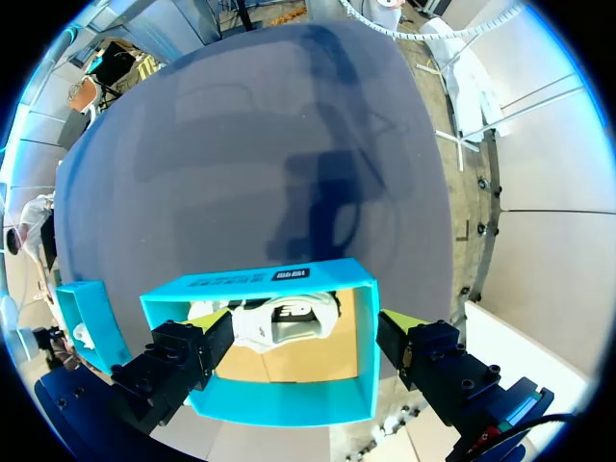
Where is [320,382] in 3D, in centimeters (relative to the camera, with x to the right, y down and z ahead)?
(3.4, 34.5, 38.6)

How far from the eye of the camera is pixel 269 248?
1.232 feet

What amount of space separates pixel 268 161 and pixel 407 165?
0.275m

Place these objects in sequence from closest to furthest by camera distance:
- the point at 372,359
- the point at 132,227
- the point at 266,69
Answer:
1. the point at 372,359
2. the point at 266,69
3. the point at 132,227

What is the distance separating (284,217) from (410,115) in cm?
35.1

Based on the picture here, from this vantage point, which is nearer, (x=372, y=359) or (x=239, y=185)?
(x=372, y=359)

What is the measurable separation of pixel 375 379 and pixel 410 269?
0.225m

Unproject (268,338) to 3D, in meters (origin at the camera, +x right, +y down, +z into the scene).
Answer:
(-0.055, 0.148, 0.263)

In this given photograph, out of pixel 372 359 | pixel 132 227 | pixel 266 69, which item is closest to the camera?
pixel 372 359

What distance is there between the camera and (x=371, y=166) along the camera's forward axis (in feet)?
1.176

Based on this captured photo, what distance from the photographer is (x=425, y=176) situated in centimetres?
35.5

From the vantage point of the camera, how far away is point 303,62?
0.342 metres

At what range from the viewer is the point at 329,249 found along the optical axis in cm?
37.2

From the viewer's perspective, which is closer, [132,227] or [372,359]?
[372,359]

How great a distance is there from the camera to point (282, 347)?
0.385 metres

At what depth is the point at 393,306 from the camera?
378 mm

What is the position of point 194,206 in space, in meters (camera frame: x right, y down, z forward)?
(-0.232, -0.060, 0.375)

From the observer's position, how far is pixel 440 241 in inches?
14.35

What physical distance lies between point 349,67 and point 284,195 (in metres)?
0.341

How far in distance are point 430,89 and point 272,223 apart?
159.5 cm

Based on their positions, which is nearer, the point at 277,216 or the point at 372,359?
the point at 372,359

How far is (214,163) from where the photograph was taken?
367 millimetres

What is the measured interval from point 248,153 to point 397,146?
297 mm
